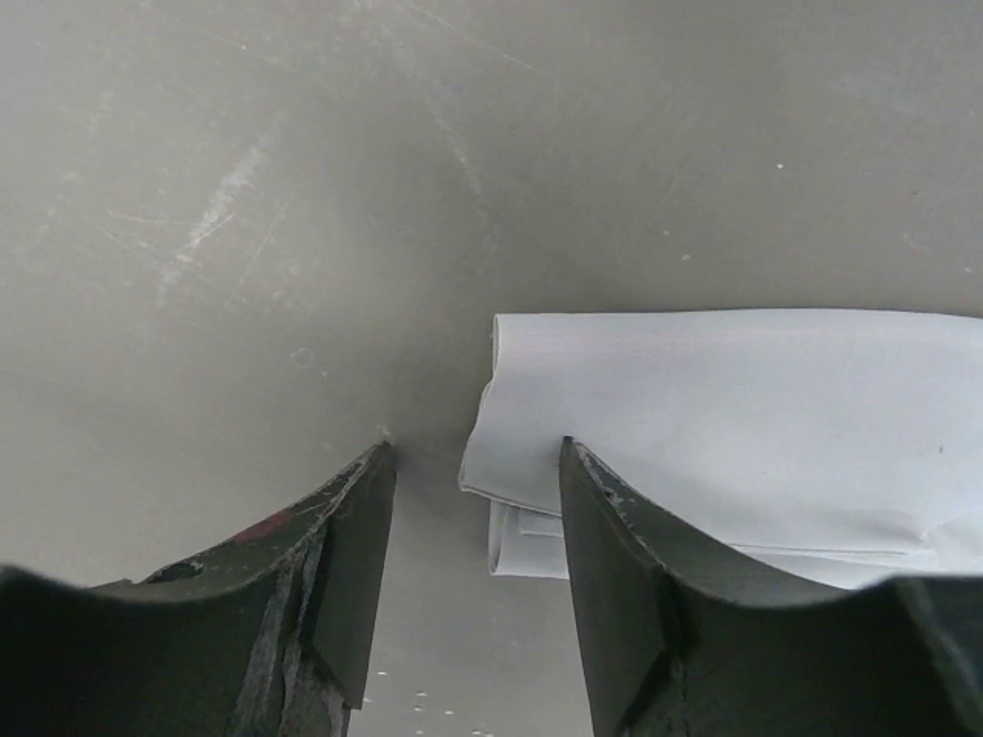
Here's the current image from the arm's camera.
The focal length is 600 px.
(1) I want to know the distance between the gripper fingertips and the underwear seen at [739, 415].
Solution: 67 millimetres
